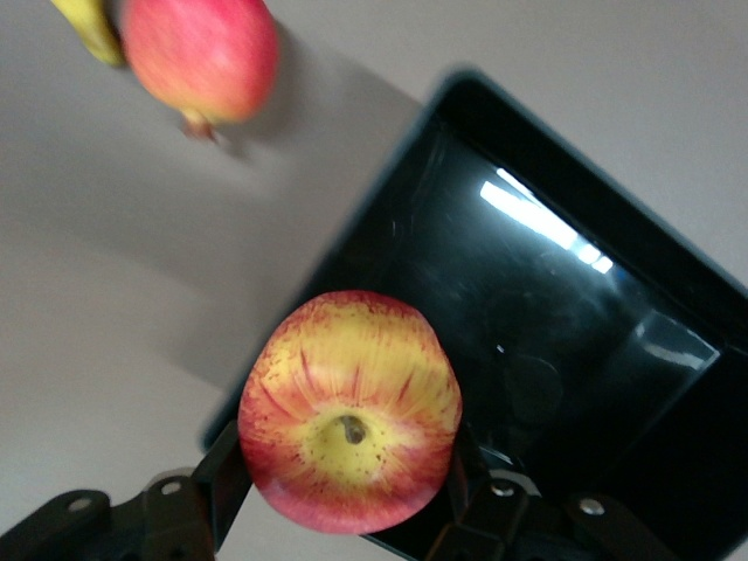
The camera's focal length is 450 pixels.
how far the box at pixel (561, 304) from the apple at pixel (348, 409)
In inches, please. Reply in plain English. Estimated: 10.0 inches.
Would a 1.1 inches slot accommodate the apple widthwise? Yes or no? No.
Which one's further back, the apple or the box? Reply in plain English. It would be the box.
